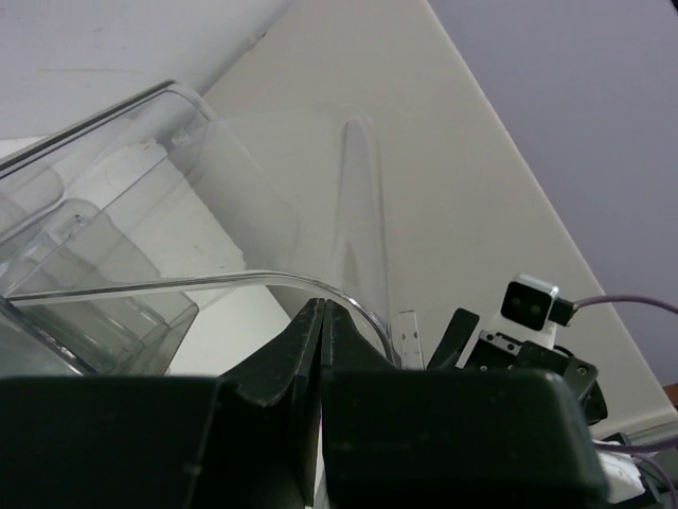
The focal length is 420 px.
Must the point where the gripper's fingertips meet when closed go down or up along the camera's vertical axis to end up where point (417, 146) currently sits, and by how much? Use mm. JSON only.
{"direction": "up", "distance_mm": 227}

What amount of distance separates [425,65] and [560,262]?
1.451 ft

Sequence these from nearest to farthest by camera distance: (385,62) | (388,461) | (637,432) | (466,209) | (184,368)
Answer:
(388,461) → (184,368) → (385,62) → (466,209) → (637,432)

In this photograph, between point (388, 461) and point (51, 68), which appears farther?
point (51, 68)

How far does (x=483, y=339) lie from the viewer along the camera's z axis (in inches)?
15.52

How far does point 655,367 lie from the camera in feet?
2.999

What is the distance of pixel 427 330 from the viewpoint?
2.930ft

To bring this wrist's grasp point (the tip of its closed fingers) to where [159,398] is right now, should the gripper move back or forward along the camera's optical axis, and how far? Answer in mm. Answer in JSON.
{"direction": "back", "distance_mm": 116}

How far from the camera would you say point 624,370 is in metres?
0.870

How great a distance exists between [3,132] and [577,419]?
694 mm

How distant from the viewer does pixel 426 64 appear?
0.717 metres

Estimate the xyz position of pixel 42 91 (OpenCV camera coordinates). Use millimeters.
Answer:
(-370, -208, 506)

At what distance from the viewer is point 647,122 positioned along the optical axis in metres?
0.756

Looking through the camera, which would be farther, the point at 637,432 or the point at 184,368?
the point at 637,432

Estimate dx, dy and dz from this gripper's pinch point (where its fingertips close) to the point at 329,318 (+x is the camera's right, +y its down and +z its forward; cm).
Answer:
(0.2, 0.0, -3.2)

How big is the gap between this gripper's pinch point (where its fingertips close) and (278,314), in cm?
72.3

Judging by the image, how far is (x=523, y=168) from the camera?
74.0 cm

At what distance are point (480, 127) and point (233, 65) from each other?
0.482 metres

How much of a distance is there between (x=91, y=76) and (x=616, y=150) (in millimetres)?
890

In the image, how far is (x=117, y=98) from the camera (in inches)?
25.07

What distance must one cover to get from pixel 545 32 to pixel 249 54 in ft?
1.799

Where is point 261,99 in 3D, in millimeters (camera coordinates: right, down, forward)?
(-158, -314, 806)

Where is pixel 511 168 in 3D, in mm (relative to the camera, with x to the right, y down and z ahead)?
(306, -166, 745)

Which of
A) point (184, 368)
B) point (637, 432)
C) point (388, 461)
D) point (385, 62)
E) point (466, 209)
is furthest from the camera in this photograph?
point (637, 432)

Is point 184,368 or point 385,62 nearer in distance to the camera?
point 184,368

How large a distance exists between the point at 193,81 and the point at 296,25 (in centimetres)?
21.3

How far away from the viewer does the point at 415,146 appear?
76.9 cm
